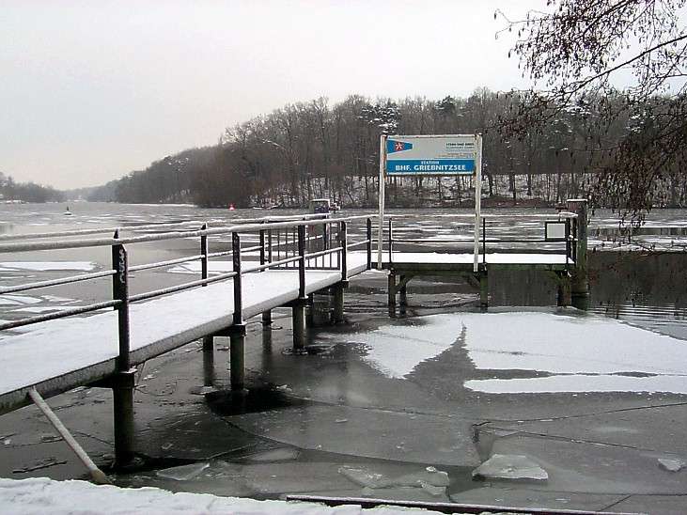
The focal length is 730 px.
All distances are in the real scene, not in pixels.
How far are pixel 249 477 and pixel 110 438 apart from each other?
1748 millimetres

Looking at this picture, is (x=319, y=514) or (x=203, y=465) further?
(x=203, y=465)

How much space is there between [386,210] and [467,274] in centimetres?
5537

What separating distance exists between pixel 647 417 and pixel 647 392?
35.2 inches

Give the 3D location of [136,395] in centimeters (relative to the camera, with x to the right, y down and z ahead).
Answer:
(-215, 143, 758)

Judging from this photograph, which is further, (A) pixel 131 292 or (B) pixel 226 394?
(A) pixel 131 292

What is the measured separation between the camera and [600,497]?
4502 mm

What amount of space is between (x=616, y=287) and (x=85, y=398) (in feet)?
38.7

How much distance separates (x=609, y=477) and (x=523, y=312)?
7750 millimetres

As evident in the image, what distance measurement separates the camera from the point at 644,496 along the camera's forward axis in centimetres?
453

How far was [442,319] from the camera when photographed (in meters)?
11.8

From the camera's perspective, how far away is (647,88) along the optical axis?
4.69 metres

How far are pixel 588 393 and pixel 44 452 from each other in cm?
501

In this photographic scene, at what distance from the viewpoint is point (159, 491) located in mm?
3864

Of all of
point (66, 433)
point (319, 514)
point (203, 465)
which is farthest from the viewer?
point (203, 465)

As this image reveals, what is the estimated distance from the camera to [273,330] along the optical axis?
444 inches

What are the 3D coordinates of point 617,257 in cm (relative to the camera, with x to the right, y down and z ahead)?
(205, 0, 540)

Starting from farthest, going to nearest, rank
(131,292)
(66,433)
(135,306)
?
(131,292), (135,306), (66,433)

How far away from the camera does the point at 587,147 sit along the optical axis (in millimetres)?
4861

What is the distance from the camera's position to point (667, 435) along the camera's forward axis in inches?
230

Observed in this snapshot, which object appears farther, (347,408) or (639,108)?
(347,408)

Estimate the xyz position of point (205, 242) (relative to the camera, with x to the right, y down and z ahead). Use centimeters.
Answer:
(-184, -19, 971)

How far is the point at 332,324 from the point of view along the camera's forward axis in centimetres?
1152
